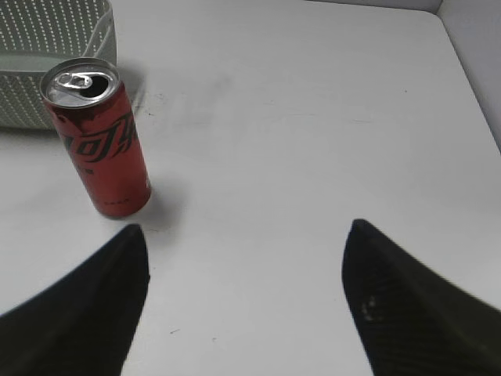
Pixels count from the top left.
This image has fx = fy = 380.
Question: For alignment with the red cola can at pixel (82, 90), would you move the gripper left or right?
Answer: Left

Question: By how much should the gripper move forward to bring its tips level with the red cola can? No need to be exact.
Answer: Approx. 7 inches

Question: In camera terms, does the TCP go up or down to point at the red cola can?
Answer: Up

